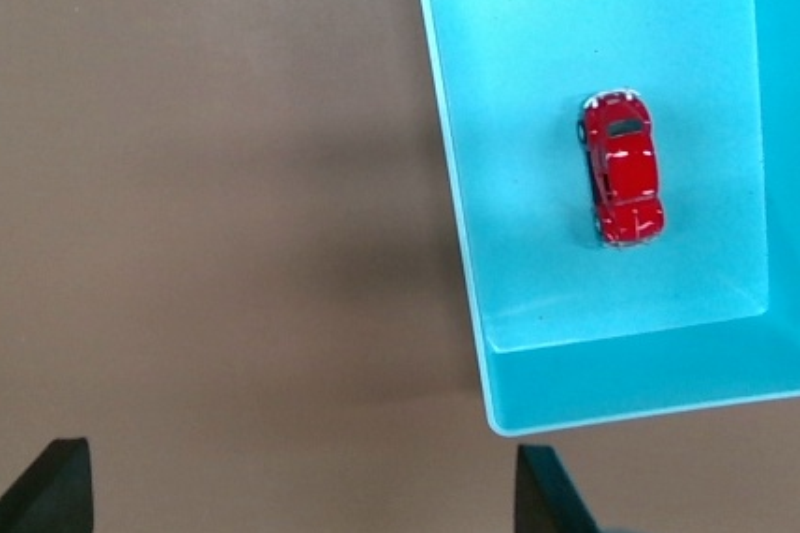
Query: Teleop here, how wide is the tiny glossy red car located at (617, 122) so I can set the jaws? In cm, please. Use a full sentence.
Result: The width of the tiny glossy red car located at (617, 122) is 4.4 centimetres.
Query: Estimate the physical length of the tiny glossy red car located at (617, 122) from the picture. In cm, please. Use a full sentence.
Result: The object referred to as the tiny glossy red car located at (617, 122) is roughly 10.7 centimetres long.
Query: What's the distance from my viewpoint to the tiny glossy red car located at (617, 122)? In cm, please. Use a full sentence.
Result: Relative to the camera, the tiny glossy red car located at (617, 122) sits at a depth of 49.3 centimetres.
